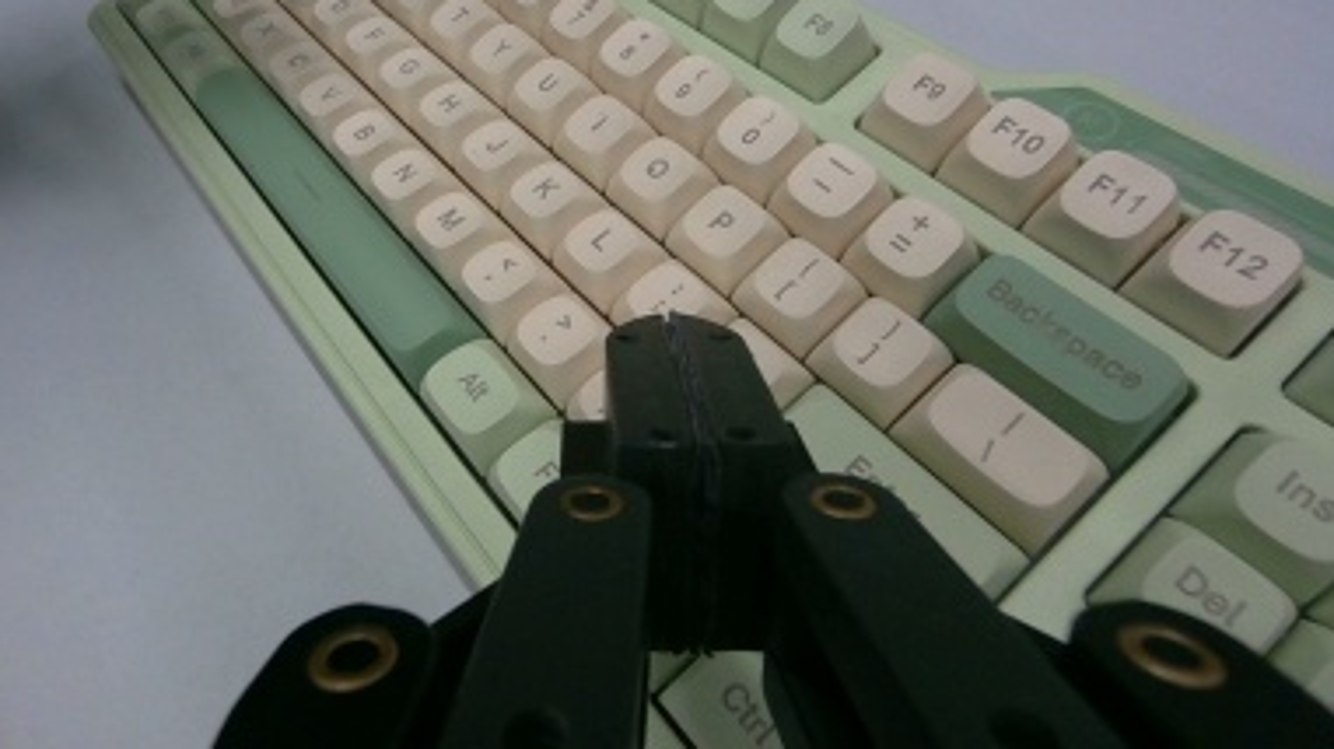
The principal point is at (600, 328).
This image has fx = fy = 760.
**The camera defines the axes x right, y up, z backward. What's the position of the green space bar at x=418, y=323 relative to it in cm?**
(-3.6, 0.1, -15.0)

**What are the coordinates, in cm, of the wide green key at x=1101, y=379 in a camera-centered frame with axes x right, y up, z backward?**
(7.6, -0.8, -11.5)

